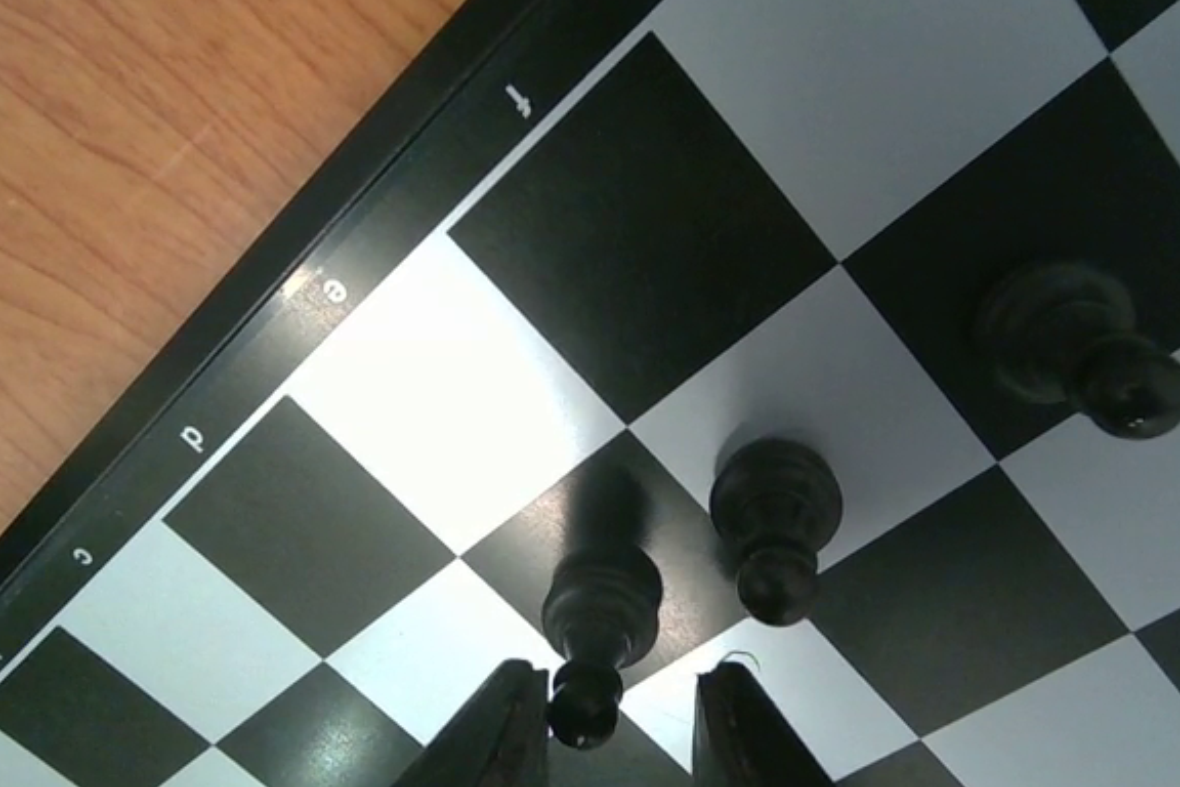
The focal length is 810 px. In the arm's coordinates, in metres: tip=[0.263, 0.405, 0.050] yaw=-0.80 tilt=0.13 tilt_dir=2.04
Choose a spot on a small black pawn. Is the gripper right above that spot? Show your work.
Small black pawn: at (775, 499)
Going straight down, the gripper lands at: (628, 705)
Offset right in the image ≈ 0.016 m
Offset up in the image ≈ 0.025 m
Image right, in the arm's axes = (cos(yaw), sin(yaw)) = (cos(-0.80), sin(-0.80)) = (0.697, -0.717)
Image up, in the arm's axes = (-sin(yaw), cos(yaw)) = (0.717, 0.697)
Move = offset right × image right + offset up × image up = 0.016 × (0.697, -0.717) + 0.025 × (0.717, 0.697) = (0.029, 0.006) m
New position = tip + move = (0.263, 0.405) + (0.029, 0.006) = (0.292, 0.411) m
Length of the move = √(0.029² + 0.006²) = 0.030 m
Lined up (within 0.02 m)? 0.030 ≥ 0.02, so no
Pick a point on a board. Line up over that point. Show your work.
Board: at (697, 191)
Going straight down, the gripper lands at: (628, 705)
Offset right in the image ≈ 0.006 m
Offset up in the image ≈ 0.057 m
Image right, in the arm's axes = (cos(yaw), sin(yaw)) = (cos(-0.80), sin(-0.80)) = (0.697, -0.717)
Image up, in the arm's axes = (-sin(yaw), cos(yaw)) = (0.717, 0.697)
Move = offset right × image right + offset up × image up = 0.006 × (0.697, -0.717) + 0.057 × (0.717, 0.697) = (0.045, 0.035) m
New position = tip + move = (0.263, 0.405) + (0.045, 0.035) = (0.308, 0.440) m
Length of the move = √(0.045² + 0.035²) = 0.057 m
Already lined up (within 0.02 m)? 0.057 ≥ 0.02, so no
